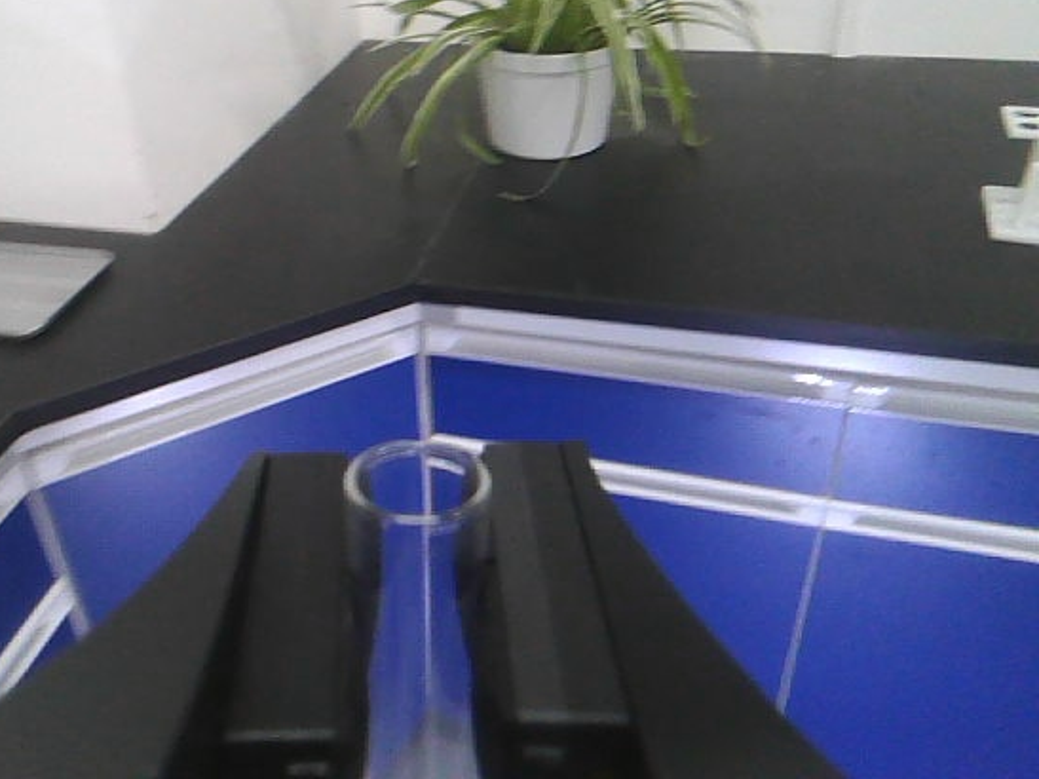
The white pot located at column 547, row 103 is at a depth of 103.7 cm.
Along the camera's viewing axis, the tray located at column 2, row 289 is 87.5 cm out.
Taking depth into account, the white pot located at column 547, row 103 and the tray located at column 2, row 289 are 59.2 cm apart.
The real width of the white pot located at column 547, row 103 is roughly 14.2 cm.
